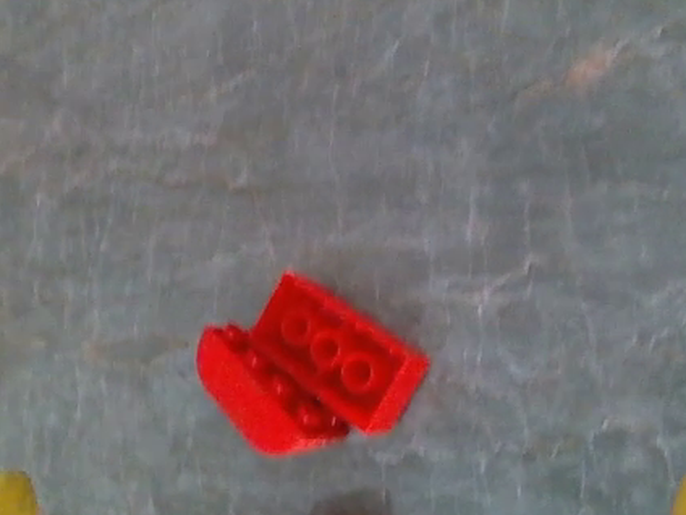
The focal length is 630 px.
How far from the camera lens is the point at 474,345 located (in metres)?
0.227

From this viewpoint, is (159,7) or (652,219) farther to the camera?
(159,7)

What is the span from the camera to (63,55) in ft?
1.282

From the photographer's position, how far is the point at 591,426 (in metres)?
0.203

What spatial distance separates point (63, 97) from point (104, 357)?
0.164 m

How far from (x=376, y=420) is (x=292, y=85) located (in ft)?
0.522

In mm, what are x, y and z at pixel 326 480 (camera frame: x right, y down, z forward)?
(-7, 87, 247)

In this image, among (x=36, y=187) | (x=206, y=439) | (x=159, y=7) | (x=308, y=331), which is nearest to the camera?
(x=308, y=331)

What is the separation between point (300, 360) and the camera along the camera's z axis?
241 mm

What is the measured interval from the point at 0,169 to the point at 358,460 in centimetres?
30.5

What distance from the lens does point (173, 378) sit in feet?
0.972

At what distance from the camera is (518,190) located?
0.753ft

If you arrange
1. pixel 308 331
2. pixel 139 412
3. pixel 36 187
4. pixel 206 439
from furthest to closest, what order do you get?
pixel 36 187
pixel 139 412
pixel 206 439
pixel 308 331

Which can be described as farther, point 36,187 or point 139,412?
point 36,187

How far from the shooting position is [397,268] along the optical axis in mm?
248

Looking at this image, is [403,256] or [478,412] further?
[403,256]

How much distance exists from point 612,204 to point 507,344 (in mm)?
59

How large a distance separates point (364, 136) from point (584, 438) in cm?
14.5

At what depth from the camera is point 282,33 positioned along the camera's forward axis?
11.90 inches

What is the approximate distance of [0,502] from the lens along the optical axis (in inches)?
3.33

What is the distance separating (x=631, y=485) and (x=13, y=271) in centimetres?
34.4

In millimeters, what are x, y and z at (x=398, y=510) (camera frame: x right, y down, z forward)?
(20, 93, 230)

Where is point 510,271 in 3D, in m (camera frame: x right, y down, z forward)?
(0.060, 0.005, 0.225)
